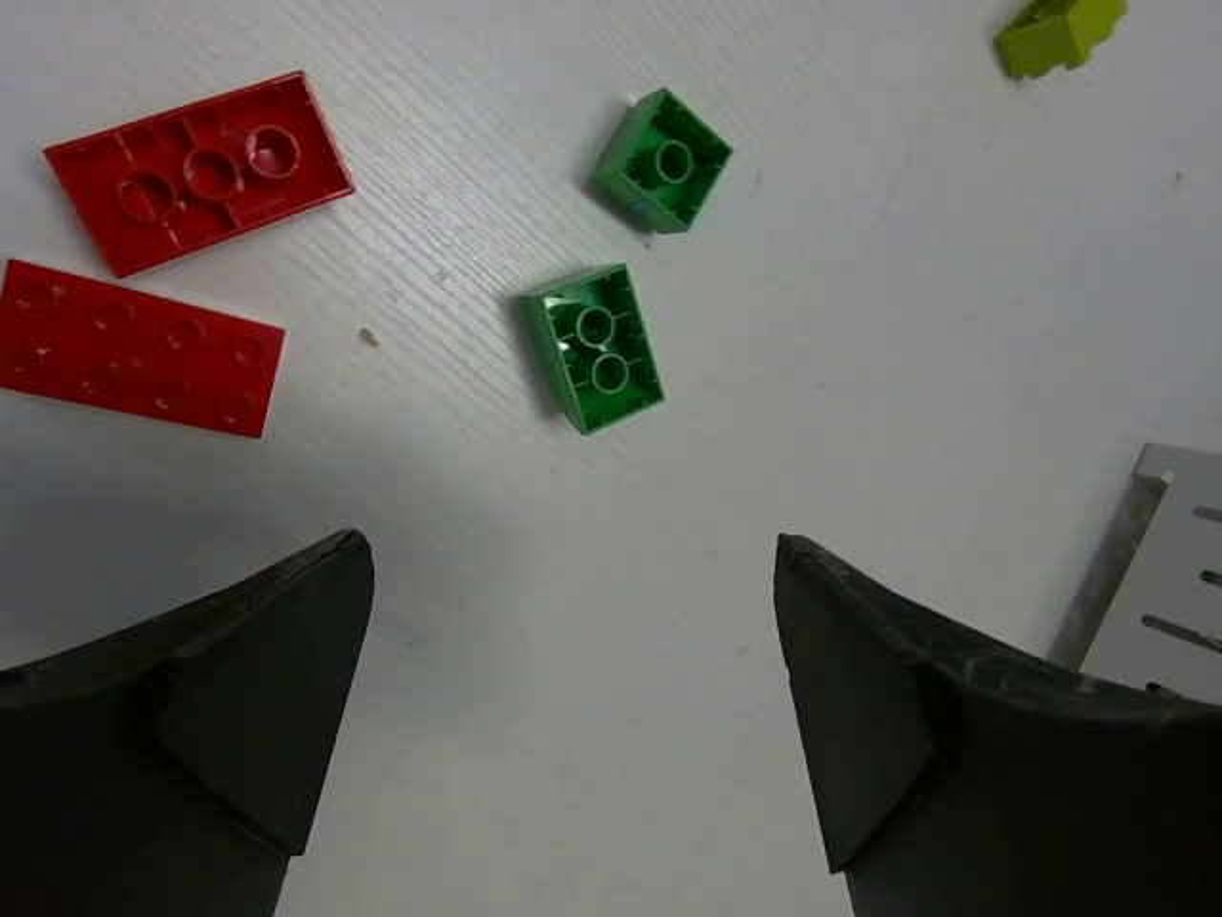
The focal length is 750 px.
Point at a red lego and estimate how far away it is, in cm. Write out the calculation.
Pixel: (184, 180)
Opposite edges: (78, 215), (326, 126)
Apparent size = sqrt((326 - 78)^2 + (215 - 126)^2) = 263 px
Real size ≈ 6.4 cm
Depth = focal length * real size / apparent size = 750 * 6.4 / 263 = 18.3 cm
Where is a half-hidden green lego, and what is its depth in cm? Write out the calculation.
Pixel: (587, 329)
Opposite edges: (544, 367), (645, 333)
Apparent size = sqrt((645 - 544)^2 + (367 - 333)^2) = 107 px
Real size ≈ 3.5 cm
Depth = focal length * real size / apparent size = 750 * 3.5 / 107 = 24.5 cm
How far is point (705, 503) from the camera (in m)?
0.297
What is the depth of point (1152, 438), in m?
0.416
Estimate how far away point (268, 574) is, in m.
0.117
